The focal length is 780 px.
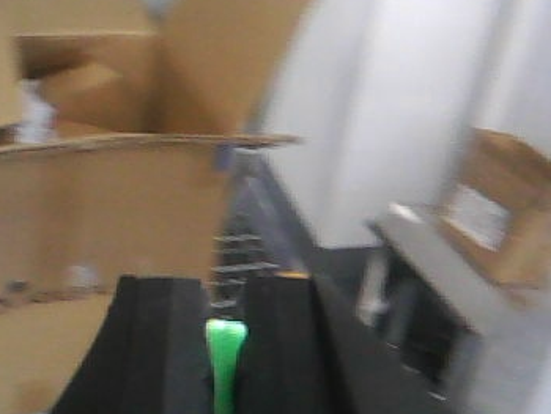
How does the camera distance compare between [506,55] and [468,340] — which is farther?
[506,55]

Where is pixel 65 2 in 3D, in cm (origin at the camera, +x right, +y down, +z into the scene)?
(-39.1, -38.1, 140.0)

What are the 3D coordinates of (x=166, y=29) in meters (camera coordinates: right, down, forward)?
(-0.193, -0.315, 1.347)

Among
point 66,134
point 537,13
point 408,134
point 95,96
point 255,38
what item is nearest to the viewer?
point 255,38

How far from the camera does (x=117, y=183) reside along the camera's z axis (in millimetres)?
991

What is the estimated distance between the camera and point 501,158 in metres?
1.379

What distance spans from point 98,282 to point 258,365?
1.006 meters

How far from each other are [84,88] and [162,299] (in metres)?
1.219

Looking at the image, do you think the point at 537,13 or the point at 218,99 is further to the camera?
the point at 537,13

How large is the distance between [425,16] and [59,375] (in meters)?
0.950

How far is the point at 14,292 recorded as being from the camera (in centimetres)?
102.4

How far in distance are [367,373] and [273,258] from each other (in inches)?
59.14

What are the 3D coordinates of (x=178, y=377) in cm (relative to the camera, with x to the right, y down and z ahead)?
(-1.1, 1.8, 8.7)

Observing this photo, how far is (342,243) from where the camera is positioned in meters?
1.783

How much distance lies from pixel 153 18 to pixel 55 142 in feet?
2.335

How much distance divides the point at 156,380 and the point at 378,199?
65.52 inches

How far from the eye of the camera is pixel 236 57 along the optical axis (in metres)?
1.101

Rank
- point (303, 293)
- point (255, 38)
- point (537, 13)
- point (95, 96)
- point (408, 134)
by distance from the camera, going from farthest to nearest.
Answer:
point (408, 134) → point (537, 13) → point (95, 96) → point (255, 38) → point (303, 293)

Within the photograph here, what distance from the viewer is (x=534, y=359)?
1.385 m

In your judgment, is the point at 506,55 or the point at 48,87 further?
the point at 506,55

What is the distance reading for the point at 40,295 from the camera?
1.041 m

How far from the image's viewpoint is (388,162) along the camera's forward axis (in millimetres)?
1685

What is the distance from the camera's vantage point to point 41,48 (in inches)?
50.63
